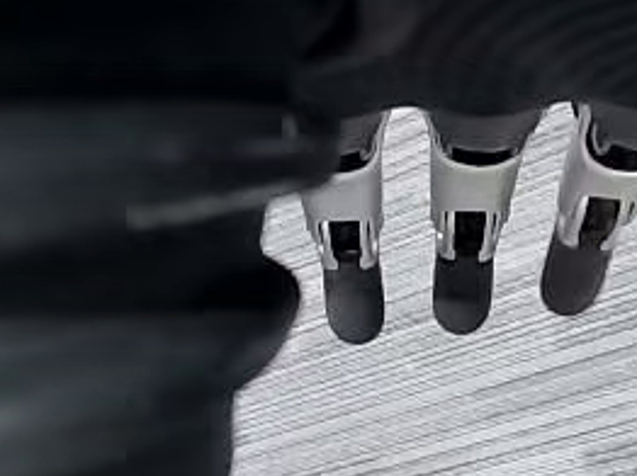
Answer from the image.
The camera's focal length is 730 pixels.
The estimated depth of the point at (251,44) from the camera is 52 millimeters.
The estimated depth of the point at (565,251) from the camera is 152 millimeters.
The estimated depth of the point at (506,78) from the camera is 75 millimeters.
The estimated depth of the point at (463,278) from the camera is 173 millimeters.
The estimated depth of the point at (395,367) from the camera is 654 millimeters.
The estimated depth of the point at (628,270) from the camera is 575 millimeters.
